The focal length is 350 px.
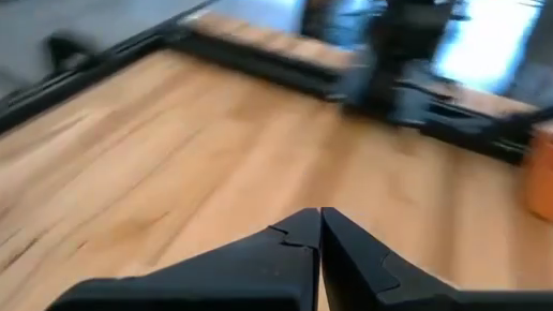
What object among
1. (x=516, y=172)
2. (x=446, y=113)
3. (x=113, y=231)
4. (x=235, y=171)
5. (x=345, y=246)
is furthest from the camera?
(x=446, y=113)

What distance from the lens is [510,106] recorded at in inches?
21.84

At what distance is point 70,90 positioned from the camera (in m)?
0.45

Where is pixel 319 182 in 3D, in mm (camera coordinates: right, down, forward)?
(48, 30, 384)

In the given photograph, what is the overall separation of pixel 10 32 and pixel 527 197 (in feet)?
9.69

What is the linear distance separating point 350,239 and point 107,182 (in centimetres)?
33.3

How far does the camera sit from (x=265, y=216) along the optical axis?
342mm

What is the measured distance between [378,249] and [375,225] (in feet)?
0.94

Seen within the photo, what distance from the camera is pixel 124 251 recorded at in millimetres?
298

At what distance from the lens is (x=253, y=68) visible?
0.54 m

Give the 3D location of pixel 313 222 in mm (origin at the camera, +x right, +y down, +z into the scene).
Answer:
(10, 18, 91)

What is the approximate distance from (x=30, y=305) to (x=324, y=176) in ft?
0.94

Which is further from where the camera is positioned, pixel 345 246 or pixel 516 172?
pixel 516 172

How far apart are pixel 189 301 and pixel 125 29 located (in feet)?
9.50

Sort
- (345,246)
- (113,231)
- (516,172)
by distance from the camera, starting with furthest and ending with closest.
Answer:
(516,172), (113,231), (345,246)

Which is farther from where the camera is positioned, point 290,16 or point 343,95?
point 290,16

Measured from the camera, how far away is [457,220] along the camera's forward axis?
1.186 feet

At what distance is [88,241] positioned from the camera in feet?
0.99

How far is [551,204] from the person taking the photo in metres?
0.36

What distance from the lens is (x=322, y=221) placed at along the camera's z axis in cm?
9.4

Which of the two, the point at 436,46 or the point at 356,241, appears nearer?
the point at 356,241

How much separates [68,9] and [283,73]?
2898 millimetres

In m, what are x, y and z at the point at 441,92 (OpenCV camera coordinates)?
(0.245, -0.093, 0.510)
